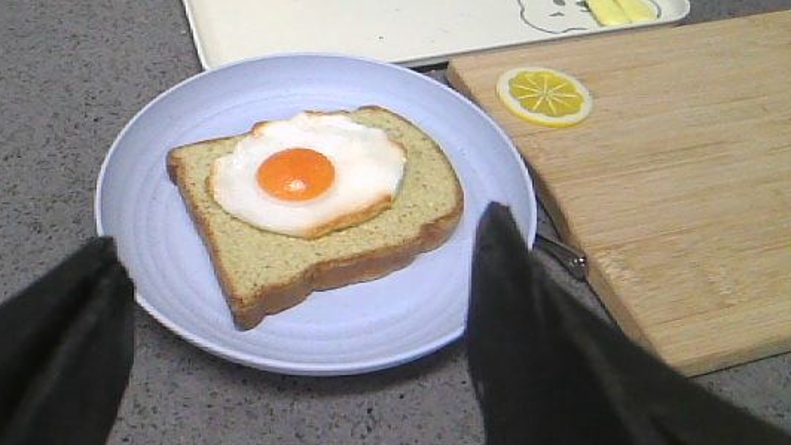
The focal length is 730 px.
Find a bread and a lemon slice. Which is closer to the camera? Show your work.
Bread: pixel (266, 271), depth ~ 34.3 cm
Lemon slice: pixel (547, 97), depth ~ 45.8 cm
Compare the depths: 34.3 < 45.8
Answer: bread
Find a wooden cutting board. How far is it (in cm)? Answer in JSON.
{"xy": [669, 185], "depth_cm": 40.5}
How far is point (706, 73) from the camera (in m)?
0.487
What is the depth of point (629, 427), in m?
0.073
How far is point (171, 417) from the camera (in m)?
0.312
